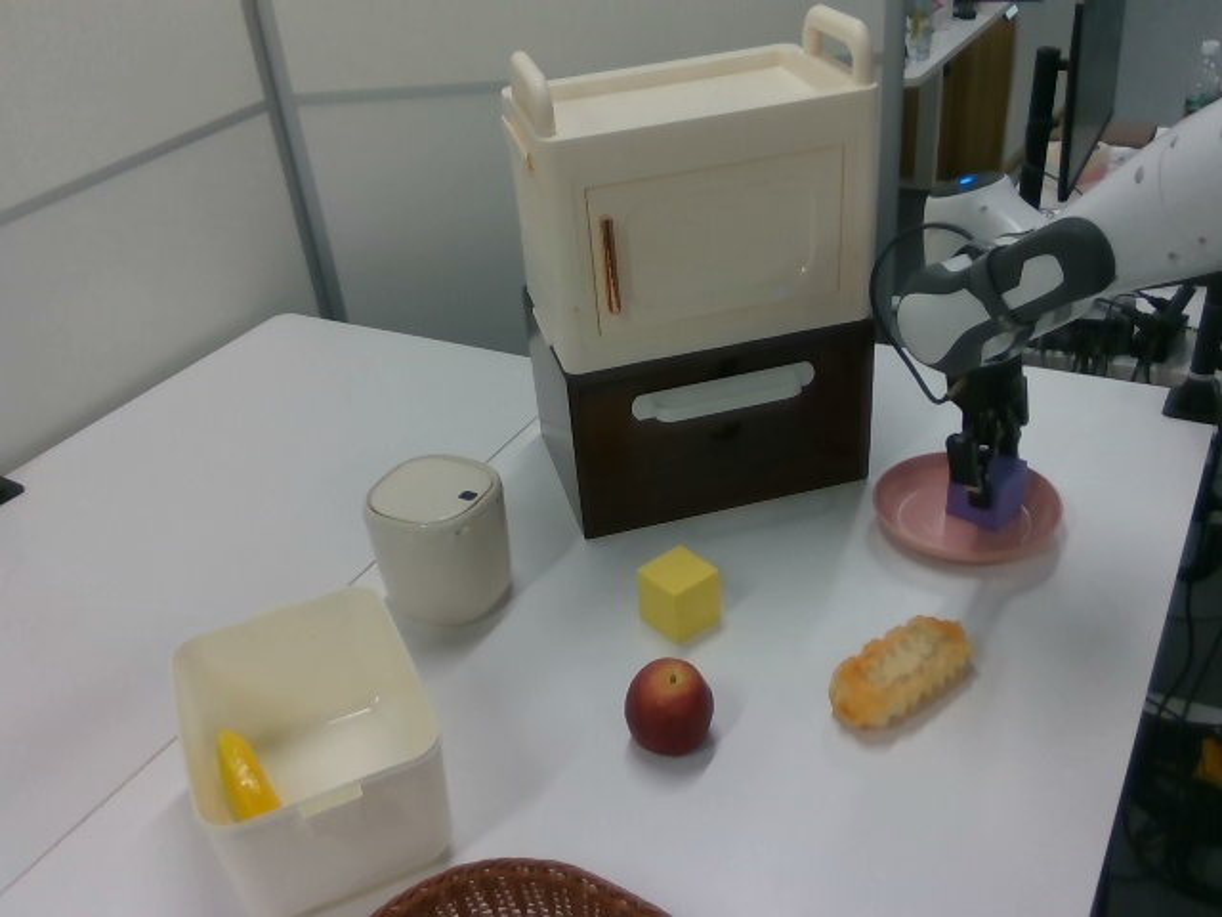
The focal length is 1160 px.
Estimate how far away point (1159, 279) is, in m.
0.840
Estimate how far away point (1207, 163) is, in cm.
75.1
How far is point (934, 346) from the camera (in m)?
1.017
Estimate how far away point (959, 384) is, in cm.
118.4
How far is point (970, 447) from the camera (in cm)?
117.8
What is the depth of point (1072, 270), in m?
0.858
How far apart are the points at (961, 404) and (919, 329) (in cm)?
20.3
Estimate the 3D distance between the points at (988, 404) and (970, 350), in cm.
19.6
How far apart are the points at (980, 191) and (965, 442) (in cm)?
25.6
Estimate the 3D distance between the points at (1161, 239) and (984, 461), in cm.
43.3
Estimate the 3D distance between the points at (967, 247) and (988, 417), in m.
0.200
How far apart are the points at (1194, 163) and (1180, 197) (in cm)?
2.5
